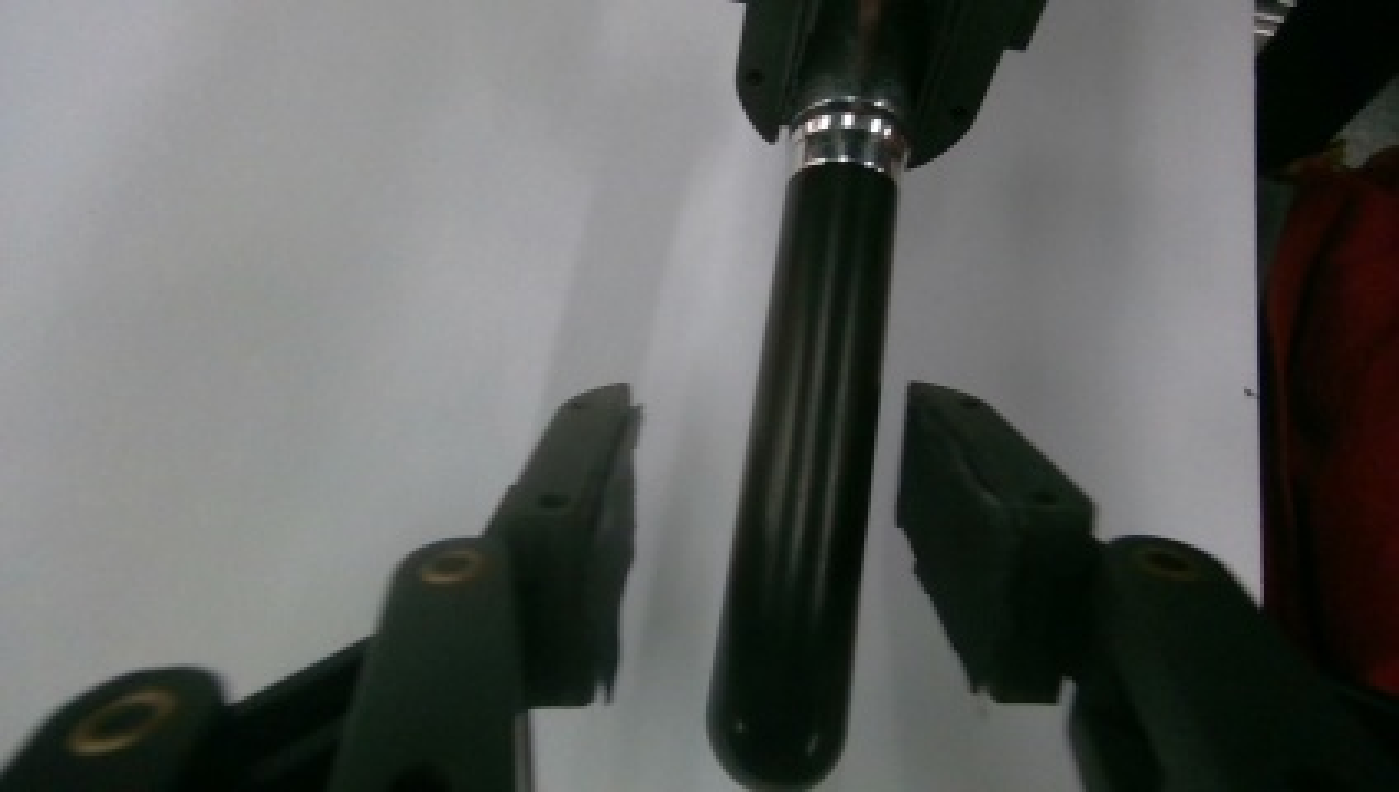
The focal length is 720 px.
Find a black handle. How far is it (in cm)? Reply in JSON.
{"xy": [780, 694], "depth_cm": 8.8}
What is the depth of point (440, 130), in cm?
17.3
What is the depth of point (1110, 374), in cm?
16.7
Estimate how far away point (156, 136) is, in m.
0.17
